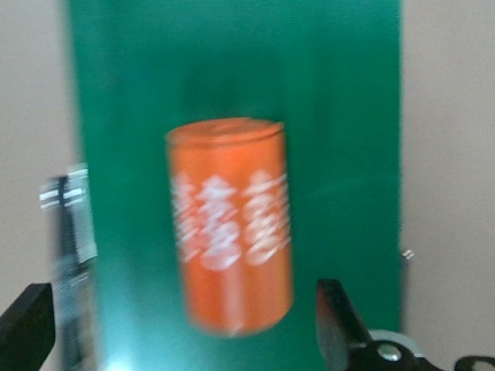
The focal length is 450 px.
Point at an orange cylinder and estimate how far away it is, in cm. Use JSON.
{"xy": [226, 161], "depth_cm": 18.0}
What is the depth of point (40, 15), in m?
0.26
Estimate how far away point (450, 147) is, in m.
0.28
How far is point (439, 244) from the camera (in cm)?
29.1
